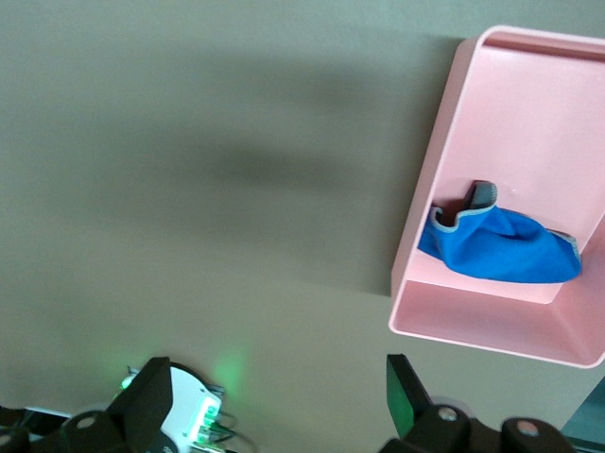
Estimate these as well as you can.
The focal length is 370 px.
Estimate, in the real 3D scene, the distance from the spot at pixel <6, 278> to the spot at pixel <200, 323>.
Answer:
It's about 34.8 centimeters.
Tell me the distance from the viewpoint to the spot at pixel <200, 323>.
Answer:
I'd estimate 60.9 centimeters.
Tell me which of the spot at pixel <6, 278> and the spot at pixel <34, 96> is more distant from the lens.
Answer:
The spot at pixel <6, 278>, it's more distant.
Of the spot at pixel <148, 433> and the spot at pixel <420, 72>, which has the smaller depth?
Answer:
The spot at pixel <148, 433> is nearer.
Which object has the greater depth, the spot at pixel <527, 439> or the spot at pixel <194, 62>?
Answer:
My answer is the spot at pixel <194, 62>.
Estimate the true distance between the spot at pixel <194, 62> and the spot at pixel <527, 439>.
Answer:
Looks like 44.3 centimeters.
